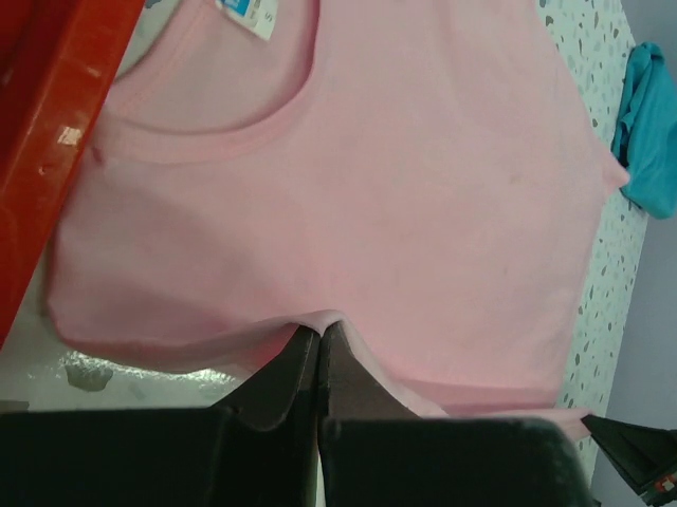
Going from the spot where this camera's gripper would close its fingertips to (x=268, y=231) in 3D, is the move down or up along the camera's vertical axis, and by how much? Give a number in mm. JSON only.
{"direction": "up", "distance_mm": 38}

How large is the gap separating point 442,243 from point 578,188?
0.873ft

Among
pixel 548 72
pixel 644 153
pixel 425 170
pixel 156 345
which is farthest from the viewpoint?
pixel 644 153

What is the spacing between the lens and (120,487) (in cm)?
2.9

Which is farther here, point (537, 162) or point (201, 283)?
point (537, 162)

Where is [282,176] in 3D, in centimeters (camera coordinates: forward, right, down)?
(23.2, -3.5, -4.5)

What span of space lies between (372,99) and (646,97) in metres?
0.541

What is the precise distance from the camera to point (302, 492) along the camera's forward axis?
68 millimetres

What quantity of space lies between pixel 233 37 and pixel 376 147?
0.111 m

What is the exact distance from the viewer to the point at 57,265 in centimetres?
16.3

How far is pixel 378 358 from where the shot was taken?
29.9cm

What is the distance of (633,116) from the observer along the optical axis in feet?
1.920

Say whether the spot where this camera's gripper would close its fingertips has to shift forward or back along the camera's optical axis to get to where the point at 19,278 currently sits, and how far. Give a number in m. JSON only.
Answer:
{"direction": "back", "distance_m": 0.038}

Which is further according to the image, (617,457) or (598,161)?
(598,161)

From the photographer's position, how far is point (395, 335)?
310mm

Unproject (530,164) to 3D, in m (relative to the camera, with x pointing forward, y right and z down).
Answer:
(0.410, 0.185, -0.093)

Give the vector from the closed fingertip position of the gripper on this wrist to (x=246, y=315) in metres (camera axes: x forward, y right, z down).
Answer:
(0.074, -0.045, 0.007)

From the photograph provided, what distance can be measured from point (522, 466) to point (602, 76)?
65.3cm

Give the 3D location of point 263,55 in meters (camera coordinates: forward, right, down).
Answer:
(0.218, -0.043, -0.107)

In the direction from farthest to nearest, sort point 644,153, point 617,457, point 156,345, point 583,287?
1. point 644,153
2. point 583,287
3. point 617,457
4. point 156,345

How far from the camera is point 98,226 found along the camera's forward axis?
17.2 cm

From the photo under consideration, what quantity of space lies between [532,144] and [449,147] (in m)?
0.136

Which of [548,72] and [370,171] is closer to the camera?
[370,171]

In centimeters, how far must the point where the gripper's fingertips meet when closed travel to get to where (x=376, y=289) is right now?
14.7

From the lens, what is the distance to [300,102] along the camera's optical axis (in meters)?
0.235

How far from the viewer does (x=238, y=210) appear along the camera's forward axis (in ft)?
0.705

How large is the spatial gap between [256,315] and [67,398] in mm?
92
